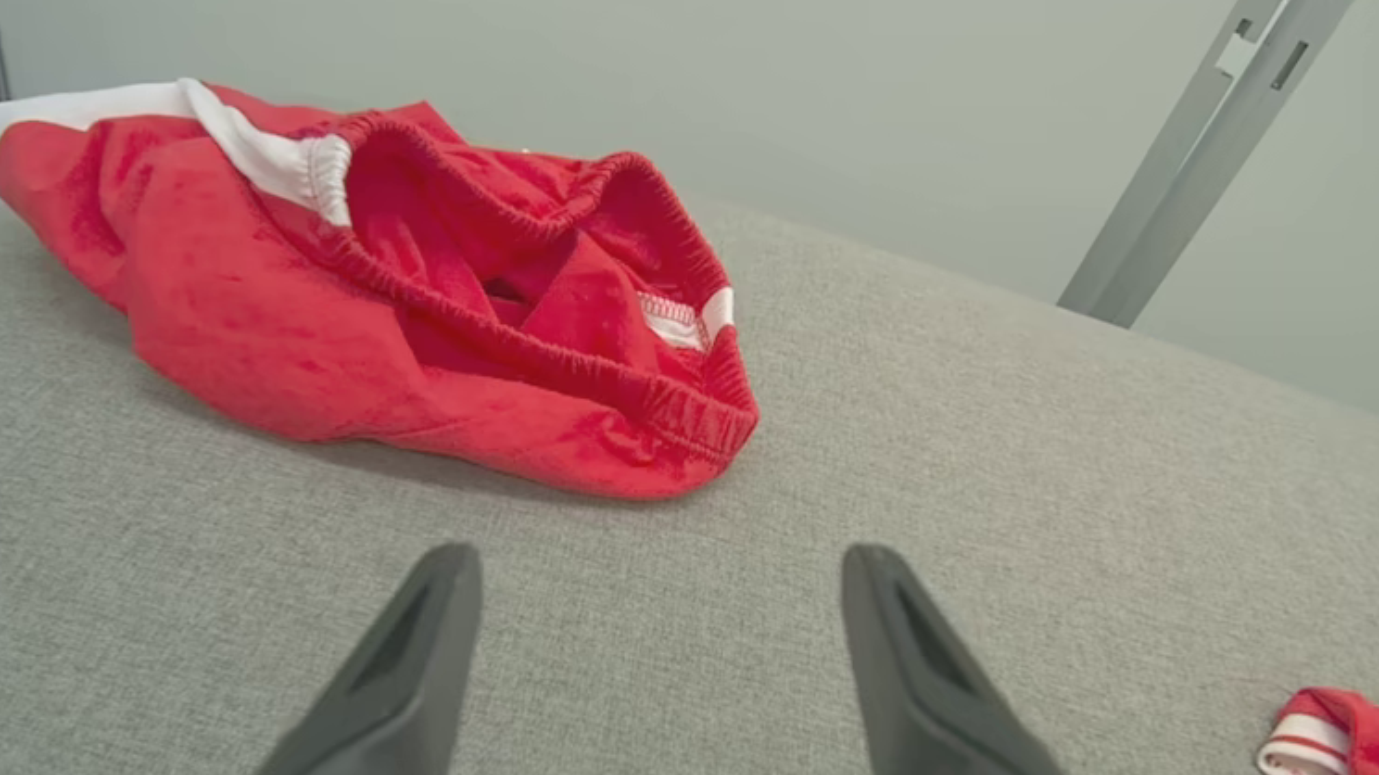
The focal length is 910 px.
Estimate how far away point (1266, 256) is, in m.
0.745
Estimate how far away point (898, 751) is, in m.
0.084
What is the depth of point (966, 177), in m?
0.741
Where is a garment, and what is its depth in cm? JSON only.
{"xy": [397, 286], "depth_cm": 25.7}
